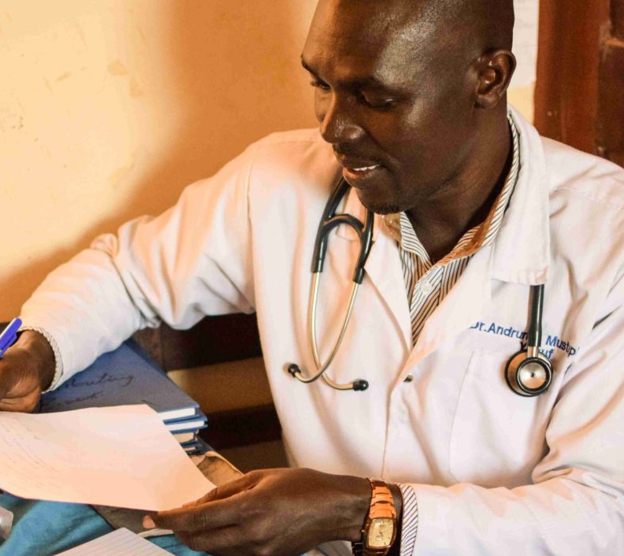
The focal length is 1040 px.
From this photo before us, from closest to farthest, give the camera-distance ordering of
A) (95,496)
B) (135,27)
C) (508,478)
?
(95,496)
(508,478)
(135,27)

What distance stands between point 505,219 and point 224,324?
0.72 meters

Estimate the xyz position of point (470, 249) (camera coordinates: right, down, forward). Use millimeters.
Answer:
(239, -44, 1580)

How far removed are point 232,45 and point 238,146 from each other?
20 cm

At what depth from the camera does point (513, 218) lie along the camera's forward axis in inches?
60.1

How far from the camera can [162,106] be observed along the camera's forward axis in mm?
1938

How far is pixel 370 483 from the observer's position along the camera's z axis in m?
1.32

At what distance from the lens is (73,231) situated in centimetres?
195

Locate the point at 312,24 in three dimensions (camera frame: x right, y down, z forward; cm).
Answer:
(0, -36, 147)

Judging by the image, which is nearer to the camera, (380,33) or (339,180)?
(380,33)

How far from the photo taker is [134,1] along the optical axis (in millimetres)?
1854

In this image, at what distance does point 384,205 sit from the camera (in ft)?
4.91

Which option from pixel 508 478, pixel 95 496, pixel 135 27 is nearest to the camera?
pixel 95 496

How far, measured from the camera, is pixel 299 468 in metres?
1.29

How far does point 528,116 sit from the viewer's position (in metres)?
2.29

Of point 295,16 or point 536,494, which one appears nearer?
point 536,494

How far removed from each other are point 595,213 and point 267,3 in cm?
79

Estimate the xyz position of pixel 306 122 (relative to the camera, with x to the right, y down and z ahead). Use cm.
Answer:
(-1, -31, 209)

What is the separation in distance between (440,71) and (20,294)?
37.1 inches

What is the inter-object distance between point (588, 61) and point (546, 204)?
0.78 m

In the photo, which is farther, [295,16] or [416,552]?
[295,16]

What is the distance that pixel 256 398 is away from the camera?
2.18 meters

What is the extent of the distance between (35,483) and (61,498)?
4cm
